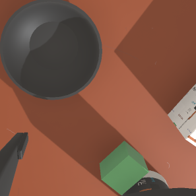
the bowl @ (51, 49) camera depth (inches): 12.1
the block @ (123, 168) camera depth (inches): 13.2
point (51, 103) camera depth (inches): 13.2
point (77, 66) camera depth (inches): 12.2
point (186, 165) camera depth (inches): 14.9
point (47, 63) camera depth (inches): 12.3
